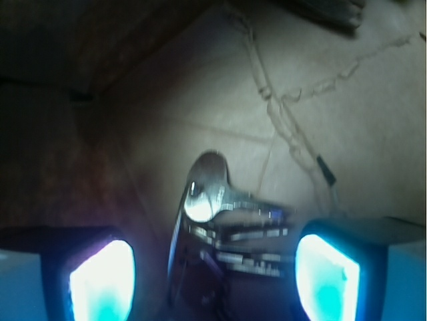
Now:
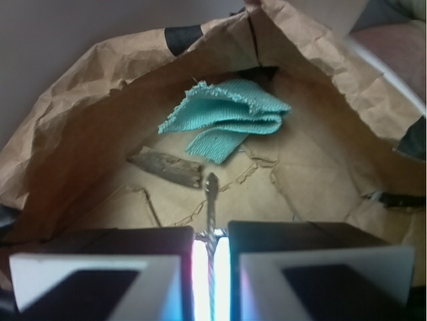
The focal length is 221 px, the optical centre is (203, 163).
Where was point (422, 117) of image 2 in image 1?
out of view
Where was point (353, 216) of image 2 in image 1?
out of view
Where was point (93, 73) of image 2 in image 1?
out of view
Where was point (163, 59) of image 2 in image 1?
out of view
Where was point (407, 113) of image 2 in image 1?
out of view
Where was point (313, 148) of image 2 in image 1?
out of view
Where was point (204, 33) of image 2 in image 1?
out of view
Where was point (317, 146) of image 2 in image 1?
out of view
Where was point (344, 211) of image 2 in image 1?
out of view
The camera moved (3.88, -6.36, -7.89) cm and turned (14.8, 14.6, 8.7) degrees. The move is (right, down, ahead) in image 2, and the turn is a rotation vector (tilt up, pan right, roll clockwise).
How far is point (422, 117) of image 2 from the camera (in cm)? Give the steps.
Match in image 1: out of view, so can't triangulate
Depth by eye ≈ 9.0 cm
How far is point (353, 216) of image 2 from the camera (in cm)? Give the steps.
Match in image 1: out of view, so can't triangulate
Depth by eye ≈ 17.7 cm
